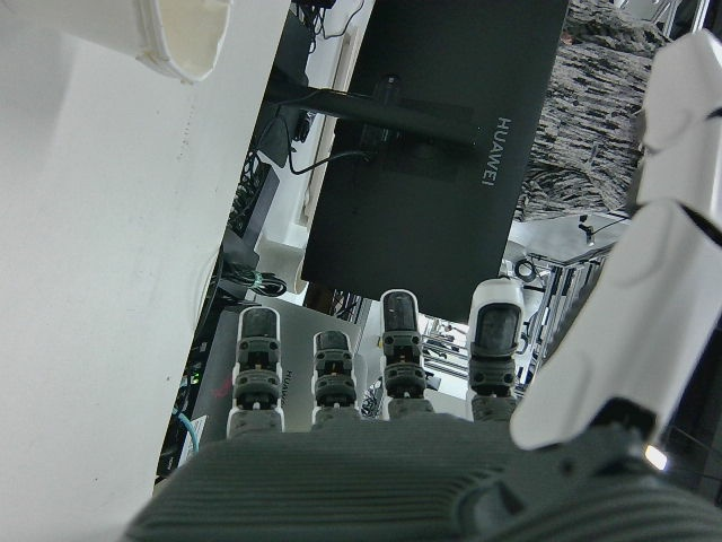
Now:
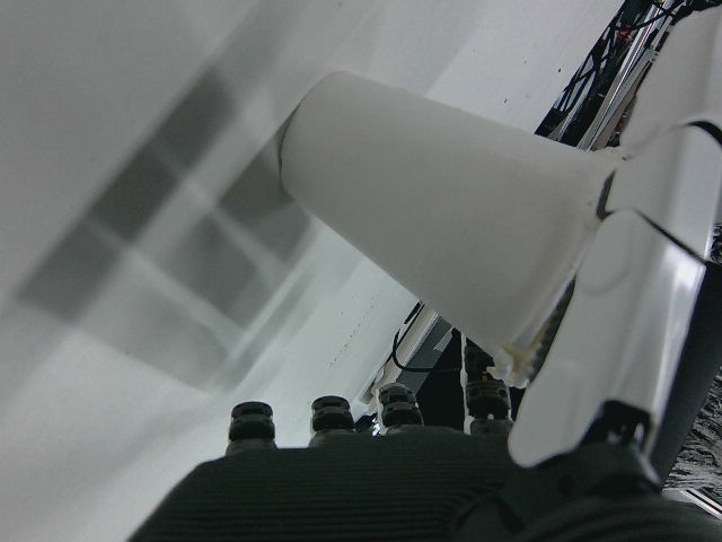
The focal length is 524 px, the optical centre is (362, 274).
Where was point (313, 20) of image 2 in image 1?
out of view
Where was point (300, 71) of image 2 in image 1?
out of view
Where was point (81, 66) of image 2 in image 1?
out of view
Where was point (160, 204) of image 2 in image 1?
out of view
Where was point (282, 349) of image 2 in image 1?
[109, 142]
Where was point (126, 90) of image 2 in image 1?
out of view
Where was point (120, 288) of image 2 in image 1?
out of view
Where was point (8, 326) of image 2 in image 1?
out of view
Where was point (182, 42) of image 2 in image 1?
out of view
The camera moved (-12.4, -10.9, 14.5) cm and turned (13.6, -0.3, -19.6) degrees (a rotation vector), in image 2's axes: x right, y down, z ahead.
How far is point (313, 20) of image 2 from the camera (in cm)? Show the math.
In image 1: out of view, so can't triangulate
Estimated depth: about 16.2 cm
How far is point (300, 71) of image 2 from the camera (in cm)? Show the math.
In image 1: out of view, so can't triangulate
Estimated depth: about 17.1 cm
